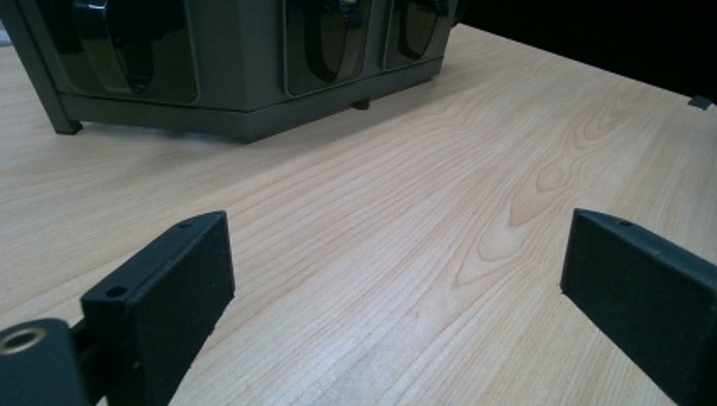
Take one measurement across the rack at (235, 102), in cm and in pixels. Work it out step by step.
True size: about 36.3 cm
Edge pixels: (26, 70), (440, 70)
Size in pixels = 440 - 26 = 414 px
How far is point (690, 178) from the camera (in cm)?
32.1
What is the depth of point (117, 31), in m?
0.201
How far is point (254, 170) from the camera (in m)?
0.259
